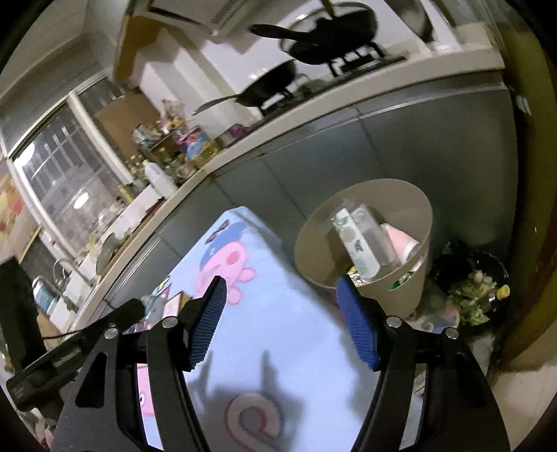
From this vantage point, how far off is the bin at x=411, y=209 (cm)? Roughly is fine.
30

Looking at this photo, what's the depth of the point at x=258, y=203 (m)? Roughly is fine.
0.93

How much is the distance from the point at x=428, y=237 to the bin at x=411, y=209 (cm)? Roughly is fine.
11

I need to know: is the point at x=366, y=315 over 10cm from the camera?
No

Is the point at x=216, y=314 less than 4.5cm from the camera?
No

